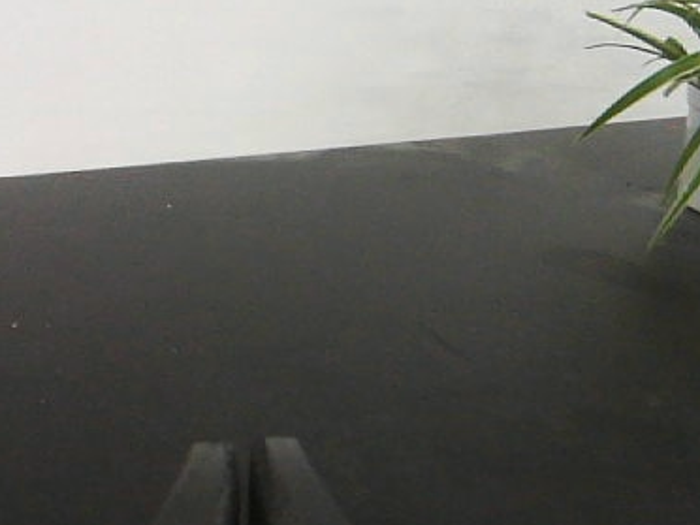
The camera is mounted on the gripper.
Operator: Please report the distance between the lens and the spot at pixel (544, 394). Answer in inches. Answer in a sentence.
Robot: From the viewpoint of this photo, the spot at pixel (544, 394) is 24.7 in away.
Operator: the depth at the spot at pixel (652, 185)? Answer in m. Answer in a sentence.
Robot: Relative to the camera, the spot at pixel (652, 185) sits at a depth of 1.174 m.
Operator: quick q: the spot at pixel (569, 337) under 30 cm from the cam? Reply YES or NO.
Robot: NO
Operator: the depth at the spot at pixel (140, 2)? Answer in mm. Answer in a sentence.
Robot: From where the picture was taken, the spot at pixel (140, 2) is about 910 mm away.
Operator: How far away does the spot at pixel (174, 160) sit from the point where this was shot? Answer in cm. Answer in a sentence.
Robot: The spot at pixel (174, 160) lies at roughly 100.8 cm from the camera.
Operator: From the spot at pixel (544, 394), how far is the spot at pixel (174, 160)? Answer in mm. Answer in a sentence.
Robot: distance from the spot at pixel (544, 394) to the spot at pixel (174, 160) is roughly 535 mm
